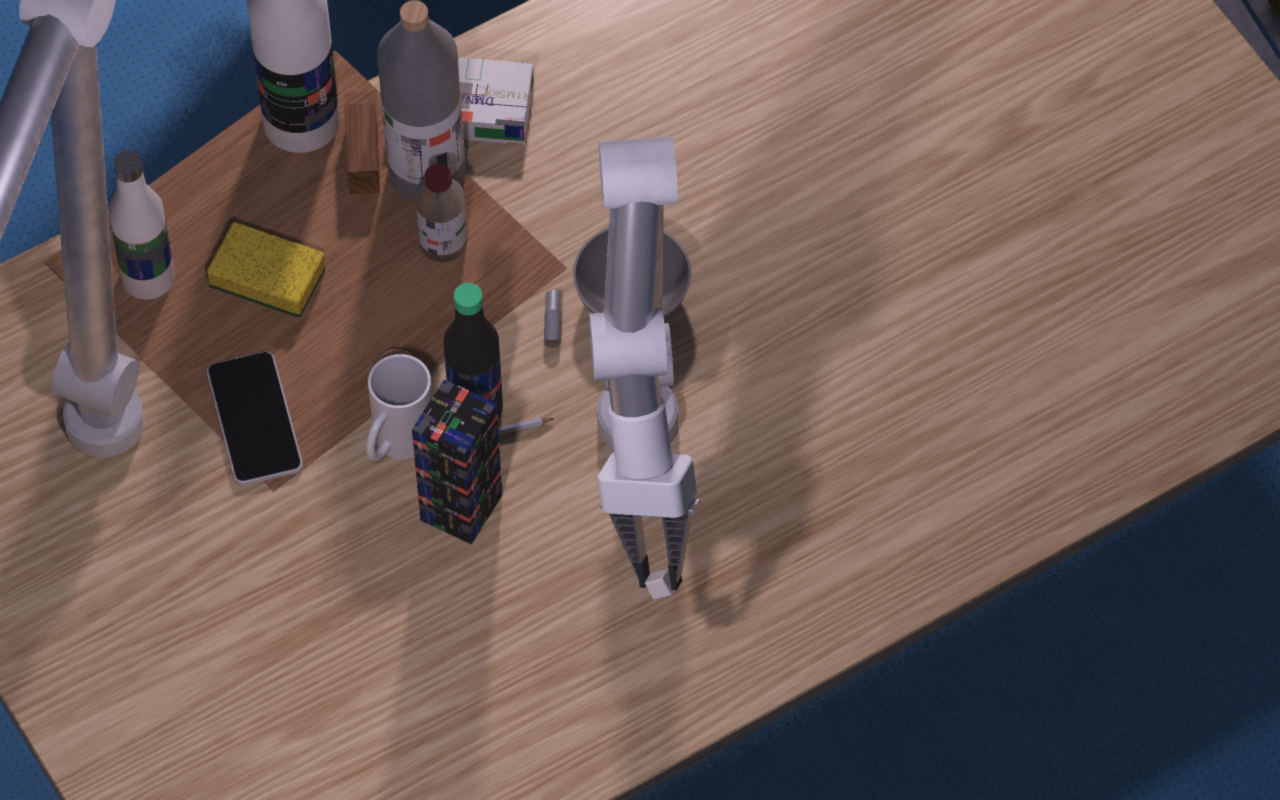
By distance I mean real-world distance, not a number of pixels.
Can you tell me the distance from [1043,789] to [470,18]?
53.95 inches

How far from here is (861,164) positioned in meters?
5.306

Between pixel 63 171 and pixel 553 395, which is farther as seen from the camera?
pixel 553 395

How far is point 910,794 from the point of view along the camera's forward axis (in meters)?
5.747

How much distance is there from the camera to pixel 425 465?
495.6 cm

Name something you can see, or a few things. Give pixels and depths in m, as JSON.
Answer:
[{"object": "phone", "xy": [254, 418], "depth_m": 5.128}, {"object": "bottle", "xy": [473, 347], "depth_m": 4.997}]

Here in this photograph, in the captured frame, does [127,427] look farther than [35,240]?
No

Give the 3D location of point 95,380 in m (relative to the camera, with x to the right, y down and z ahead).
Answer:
(-0.584, -0.021, 5.012)

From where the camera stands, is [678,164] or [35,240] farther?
[35,240]

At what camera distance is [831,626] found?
5003mm

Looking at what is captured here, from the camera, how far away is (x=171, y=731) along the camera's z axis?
4.944 m

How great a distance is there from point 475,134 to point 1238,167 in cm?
86.7

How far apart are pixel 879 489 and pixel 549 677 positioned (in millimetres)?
424

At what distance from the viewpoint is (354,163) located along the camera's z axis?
5253mm

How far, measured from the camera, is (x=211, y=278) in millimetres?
5206

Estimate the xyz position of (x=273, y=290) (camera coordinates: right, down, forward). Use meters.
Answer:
(-0.406, -0.121, 5.184)

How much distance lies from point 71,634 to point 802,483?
0.807 metres

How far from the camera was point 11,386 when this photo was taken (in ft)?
16.935
